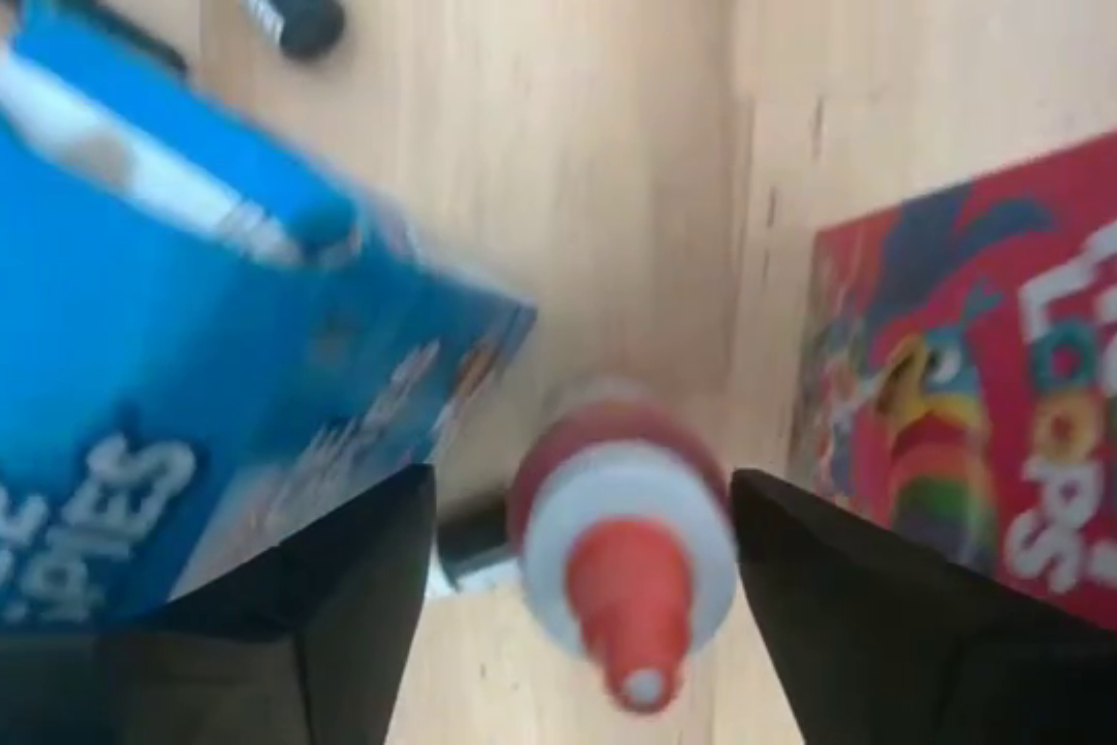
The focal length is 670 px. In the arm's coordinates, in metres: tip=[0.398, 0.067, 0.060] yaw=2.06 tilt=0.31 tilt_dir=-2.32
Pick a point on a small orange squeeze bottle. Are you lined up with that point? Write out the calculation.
Small orange squeeze bottle: pixel (621, 539)
Where the gripper would land: (597, 489)
Error right in the picture ≈ 0.003 m
Error up in the picture ≈ 0.001 m
Picture right, in the arm's axes = (cos(yaw), sin(yaw)) = (cos(2.06), sin(2.06)) = (-0.470, 0.883)
Picture up, in the arm's axes = (-sin(yaw), cos(yaw)) = (-0.883, -0.470)
Move = error right · picture right + error up · picture up = 0.003 · (-0.470, 0.883) + 0.001 · (-0.883, -0.470) = (-0.002, 0.002) m
New position = tip + move = (0.398, 0.067) + (-0.002, 0.002) = (0.396, 0.069) m
Distance to move = √((-0.002)² + 0.002²) = 0.003 m
Lined up (within 0.02 m)? 0.003 < 0.02, so yes
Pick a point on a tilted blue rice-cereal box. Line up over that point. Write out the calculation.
Tilted blue rice-cereal box: pixel (145, 373)
Where the gripper would land: (597, 489)
Error right in the picture ≈ -0.033 m
Error up in the picture ≈ 0.023 m
Picture right, in the arm's axes = (cos(yaw), sin(yaw)) = (cos(2.06), sin(2.06)) = (-0.470, 0.883)
Picture up, in the arm's axes = (-sin(yaw), cos(yaw)) = (-0.883, -0.470)
Move = error right · picture right + error up · picture up = -0.033 · (-0.470, 0.883) + 0.023 · (-0.883, -0.470) = (-0.005, -0.040) m
New position = tip + move = (0.398, 0.067) + (-0.005, -0.040) = (0.393, 0.027) m
Distance to move = √((-0.005)² + (-0.040)²) = 0.040 m
Lined up already (within 0.02 m)? 0.040 ≥ 0.02, so no
